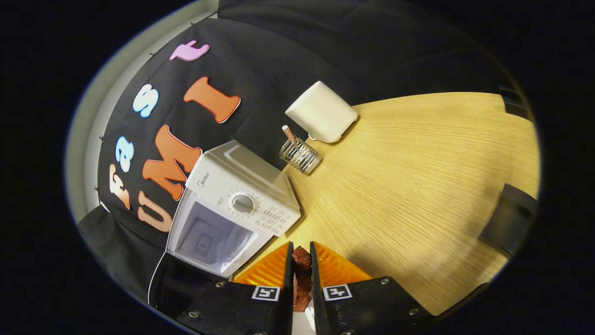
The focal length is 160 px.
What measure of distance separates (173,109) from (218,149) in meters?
0.57

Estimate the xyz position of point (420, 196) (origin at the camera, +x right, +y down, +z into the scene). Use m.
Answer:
(0.136, 0.035, 0.135)

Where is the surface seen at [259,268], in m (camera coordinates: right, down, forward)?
(-0.028, 0.080, 0.089)

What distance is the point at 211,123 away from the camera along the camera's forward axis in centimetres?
61.5

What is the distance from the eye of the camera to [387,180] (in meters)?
0.20

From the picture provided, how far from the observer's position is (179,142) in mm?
599

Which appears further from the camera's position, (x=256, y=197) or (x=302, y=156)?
(x=302, y=156)

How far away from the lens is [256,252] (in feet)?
1.20

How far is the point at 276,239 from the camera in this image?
1.130ft

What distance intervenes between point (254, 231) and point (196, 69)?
0.85 metres

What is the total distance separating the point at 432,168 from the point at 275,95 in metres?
0.67

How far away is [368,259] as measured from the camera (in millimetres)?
138

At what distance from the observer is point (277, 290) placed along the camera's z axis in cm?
5.9

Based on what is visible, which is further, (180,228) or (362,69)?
(362,69)

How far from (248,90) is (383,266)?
772 mm

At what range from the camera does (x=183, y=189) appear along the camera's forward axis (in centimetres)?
65.4

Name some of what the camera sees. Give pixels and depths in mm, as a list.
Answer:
- microwave oven [231, 208]: 271 mm
- food [300, 278]: 97 mm

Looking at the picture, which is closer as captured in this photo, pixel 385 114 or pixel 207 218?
pixel 385 114
